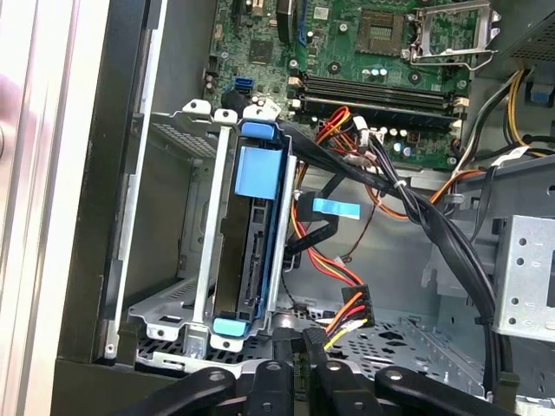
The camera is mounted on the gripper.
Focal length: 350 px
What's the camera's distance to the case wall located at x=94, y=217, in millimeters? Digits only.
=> 170
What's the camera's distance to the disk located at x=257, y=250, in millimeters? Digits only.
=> 188
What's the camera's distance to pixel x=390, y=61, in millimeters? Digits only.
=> 320
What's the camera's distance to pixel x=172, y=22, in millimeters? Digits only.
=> 232
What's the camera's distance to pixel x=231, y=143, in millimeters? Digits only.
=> 193
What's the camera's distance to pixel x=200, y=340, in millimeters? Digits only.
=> 186
